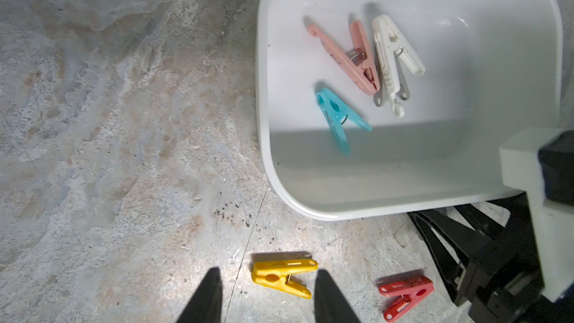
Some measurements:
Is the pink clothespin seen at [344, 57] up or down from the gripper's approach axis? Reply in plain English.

Shift up.

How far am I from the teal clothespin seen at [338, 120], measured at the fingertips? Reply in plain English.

Distance is 16.4 cm.

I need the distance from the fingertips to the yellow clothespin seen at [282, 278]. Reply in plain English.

About 16.2 cm straight-line.

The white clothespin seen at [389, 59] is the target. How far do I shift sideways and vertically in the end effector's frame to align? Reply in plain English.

It's 10.3 cm right and 2.4 cm up.

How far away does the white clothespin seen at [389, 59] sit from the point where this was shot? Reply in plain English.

Around 23.7 cm.

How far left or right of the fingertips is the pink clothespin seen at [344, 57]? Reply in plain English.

Close to 6.5 cm right.

